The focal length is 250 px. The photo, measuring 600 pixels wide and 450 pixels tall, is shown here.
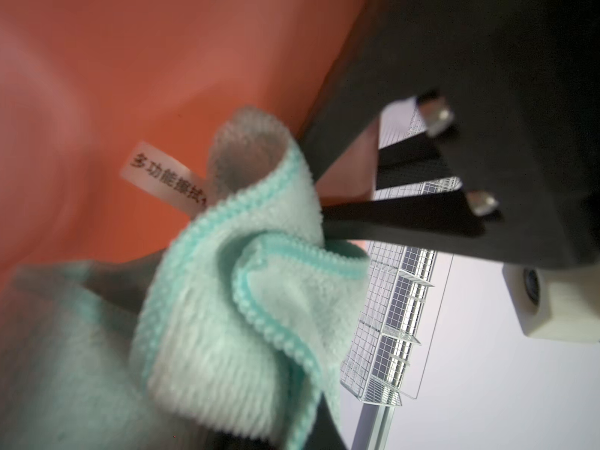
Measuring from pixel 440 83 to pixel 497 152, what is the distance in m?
0.016

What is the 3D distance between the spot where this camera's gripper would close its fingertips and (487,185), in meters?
0.081

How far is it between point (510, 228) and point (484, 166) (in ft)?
0.055

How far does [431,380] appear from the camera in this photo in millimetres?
573

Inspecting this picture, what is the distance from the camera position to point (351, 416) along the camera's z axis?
1.928 ft

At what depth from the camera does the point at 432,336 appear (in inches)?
22.99

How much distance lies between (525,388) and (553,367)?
6.8cm

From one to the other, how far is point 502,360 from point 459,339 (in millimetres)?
86

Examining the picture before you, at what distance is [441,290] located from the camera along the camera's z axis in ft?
1.946

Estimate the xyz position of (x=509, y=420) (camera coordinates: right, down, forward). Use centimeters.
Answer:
(42.2, 36.9, 55.4)

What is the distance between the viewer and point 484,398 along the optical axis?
55.9 cm

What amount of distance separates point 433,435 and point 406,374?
11.8 centimetres

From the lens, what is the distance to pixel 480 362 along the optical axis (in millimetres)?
570

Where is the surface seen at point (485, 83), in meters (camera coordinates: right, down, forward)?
(0.030, -0.022, 0.043)

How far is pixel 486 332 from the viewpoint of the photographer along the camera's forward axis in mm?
577

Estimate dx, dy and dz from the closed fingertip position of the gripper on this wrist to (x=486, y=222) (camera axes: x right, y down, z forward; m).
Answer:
(0.045, -0.050, -0.034)

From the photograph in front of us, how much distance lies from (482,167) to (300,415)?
62 mm

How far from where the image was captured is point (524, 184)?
1.97 inches

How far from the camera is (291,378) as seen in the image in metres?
0.064

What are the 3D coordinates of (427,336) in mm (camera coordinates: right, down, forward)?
(278, 228, 585)
